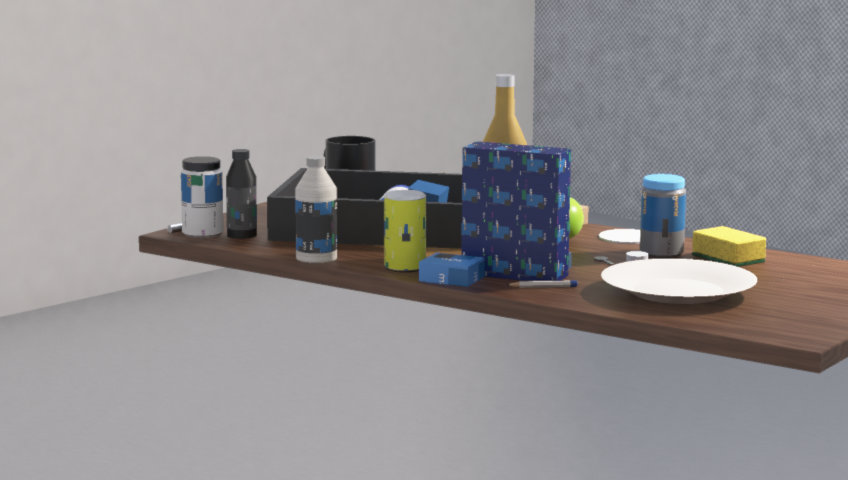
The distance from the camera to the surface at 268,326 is 19.6 feet.
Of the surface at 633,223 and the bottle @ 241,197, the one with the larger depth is the surface at 633,223.
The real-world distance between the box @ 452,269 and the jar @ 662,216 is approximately 1.3 feet.
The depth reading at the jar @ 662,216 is 10.9 feet.
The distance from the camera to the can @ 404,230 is 10.6 feet.
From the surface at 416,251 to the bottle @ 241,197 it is 1.2 feet.
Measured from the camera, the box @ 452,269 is 10.4 feet away.
